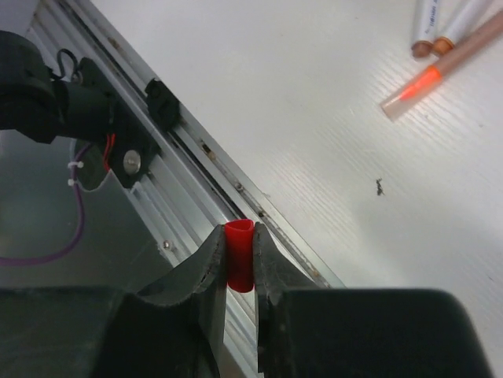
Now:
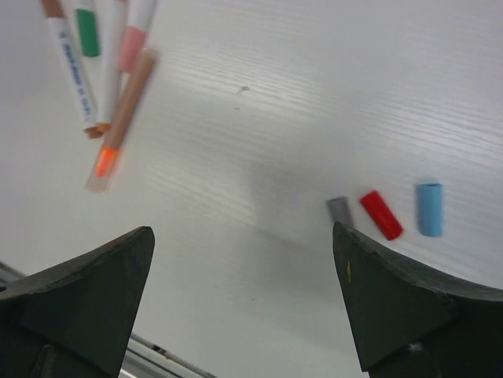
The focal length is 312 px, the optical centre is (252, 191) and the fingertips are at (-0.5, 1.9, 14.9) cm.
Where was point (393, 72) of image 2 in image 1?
out of view
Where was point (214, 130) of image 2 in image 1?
out of view
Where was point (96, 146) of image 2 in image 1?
[420, 66]
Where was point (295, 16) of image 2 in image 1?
out of view
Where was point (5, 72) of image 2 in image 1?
out of view
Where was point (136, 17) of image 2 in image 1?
out of view
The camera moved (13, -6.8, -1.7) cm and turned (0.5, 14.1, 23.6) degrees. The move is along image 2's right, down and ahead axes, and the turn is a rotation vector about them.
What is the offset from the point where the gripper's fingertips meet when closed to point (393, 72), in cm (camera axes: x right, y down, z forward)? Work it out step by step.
In image 1: out of view, so can't triangulate
Depth by eye ≈ 17.6 cm
Right of the camera = (x - centre x) * depth / focal length = (393 - 252) * 17.6 / 312 = 8.0 cm
Down from the camera = (y - centre y) * depth / focal length = (72 - 191) * 17.6 / 312 = -6.7 cm
Offset = (right, down, depth) - fingertips = (8.0, -6.7, 17.6) - (-0.5, 1.9, 14.9) = (8.5, -8.6, 2.7) cm
Between the fingers? no
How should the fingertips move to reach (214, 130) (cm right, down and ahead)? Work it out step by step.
In image 1: out of view, so can't triangulate
Depth by eye ≈ 21.5 cm
Right of the camera = (x - centre x) * depth / focal length = (214 - 252) * 21.5 / 312 = -2.6 cm
Down from the camera = (y - centre y) * depth / focal length = (130 - 191) * 21.5 / 312 = -4.2 cm
Offset = (right, down, depth) - fingertips = (-2.6, -4.2, 21.5) - (-0.5, 1.9, 14.9) = (-2.1, -6.1, 6.6) cm
Between the fingers? no
